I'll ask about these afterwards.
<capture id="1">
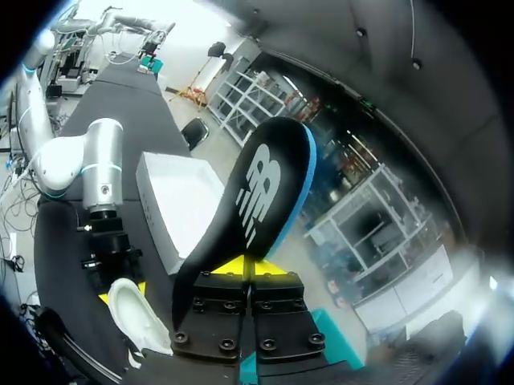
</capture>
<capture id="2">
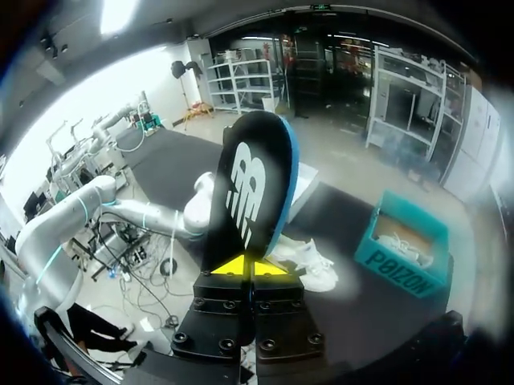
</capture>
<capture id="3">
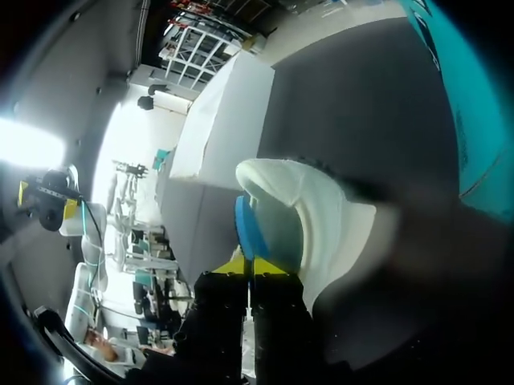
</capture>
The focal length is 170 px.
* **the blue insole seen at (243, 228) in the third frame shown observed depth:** 4.6 inches
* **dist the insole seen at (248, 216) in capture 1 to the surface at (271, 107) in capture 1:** 169.1 inches
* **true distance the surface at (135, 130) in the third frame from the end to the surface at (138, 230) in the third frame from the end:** 21.8 inches
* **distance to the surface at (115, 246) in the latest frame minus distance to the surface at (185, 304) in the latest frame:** -46.4 inches
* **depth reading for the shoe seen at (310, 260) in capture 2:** 18.8 inches
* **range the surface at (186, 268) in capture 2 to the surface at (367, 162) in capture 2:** 107.5 inches
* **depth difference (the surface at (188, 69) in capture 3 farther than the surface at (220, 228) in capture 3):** 123.0 inches
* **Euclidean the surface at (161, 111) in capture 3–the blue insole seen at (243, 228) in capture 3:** 196.8 inches
